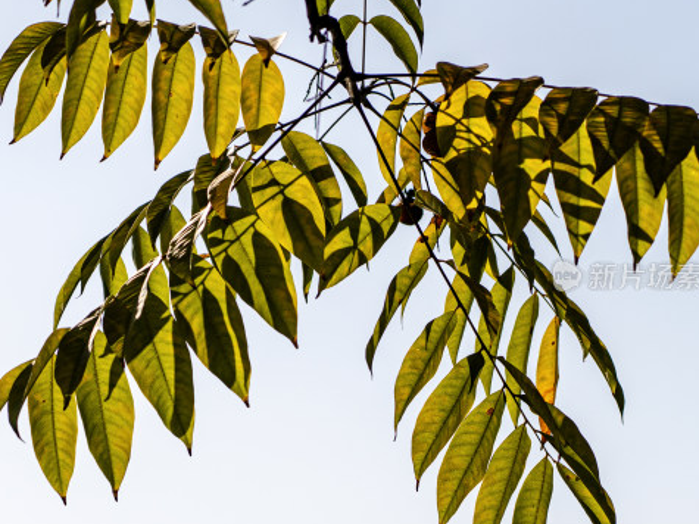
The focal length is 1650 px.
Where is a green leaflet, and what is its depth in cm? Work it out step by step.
Location: (106, 411)
Endpoints: (99, 333), (115, 498)
Apparent span = sqrt((115 - 99)^2 + (498 - 333)^2) = 166 px
Physical span ≈ 7.9 cm
Distance = focal length * physical span / apparent span = 1650 * 7.9 / 166 = 78.5 cm
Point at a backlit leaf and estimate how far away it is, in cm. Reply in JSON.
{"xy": [499, 490], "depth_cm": 81.8}
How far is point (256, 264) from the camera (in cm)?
77.1
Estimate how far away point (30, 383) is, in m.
0.796
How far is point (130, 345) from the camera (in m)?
0.738
